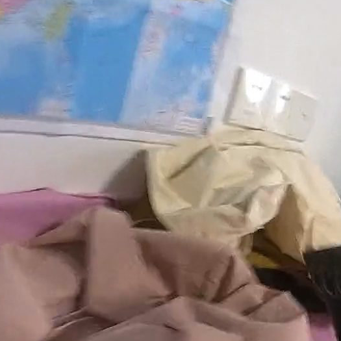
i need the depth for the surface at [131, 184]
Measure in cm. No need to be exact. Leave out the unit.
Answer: 51
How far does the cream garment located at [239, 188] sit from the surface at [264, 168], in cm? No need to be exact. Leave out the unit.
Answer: 7
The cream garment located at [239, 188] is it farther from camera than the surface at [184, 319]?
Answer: yes
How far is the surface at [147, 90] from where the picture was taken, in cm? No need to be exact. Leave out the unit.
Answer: 47
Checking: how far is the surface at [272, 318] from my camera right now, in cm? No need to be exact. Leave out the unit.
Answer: 38
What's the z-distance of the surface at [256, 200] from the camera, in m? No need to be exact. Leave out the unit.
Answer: 0.43
